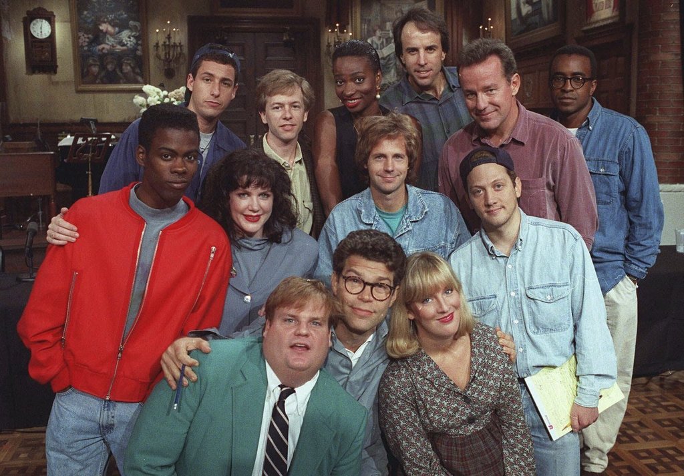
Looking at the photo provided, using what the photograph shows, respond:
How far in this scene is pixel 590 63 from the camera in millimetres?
2912

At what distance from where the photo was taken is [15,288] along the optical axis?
329cm

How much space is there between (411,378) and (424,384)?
0.05 metres

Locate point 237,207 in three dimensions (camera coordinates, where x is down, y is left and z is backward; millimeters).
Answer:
(-107, 371, -2299)

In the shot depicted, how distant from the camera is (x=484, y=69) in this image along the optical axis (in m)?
2.50

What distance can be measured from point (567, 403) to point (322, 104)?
28.0 feet

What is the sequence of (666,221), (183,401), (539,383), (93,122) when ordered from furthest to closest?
(93,122), (666,221), (539,383), (183,401)

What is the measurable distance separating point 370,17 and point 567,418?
8877 mm

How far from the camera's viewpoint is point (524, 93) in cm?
929

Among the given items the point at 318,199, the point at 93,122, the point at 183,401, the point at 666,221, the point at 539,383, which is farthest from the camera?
the point at 93,122

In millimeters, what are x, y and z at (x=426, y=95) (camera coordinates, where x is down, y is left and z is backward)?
(-672, -399, -3061)

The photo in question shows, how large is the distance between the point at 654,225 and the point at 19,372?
116 inches

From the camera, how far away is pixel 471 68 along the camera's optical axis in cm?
252

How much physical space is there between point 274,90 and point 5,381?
6.17ft

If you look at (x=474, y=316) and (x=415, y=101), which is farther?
(x=415, y=101)

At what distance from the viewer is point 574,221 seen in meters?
2.46

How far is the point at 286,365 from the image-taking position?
184 cm

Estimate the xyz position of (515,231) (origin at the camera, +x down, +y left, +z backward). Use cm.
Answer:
(-2, -60, -226)

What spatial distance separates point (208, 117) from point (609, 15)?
586 cm

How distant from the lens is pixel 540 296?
2.21 m

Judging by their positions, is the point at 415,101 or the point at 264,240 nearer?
the point at 264,240

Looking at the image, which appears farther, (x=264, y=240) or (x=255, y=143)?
(x=255, y=143)

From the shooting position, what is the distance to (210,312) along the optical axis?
2.11m
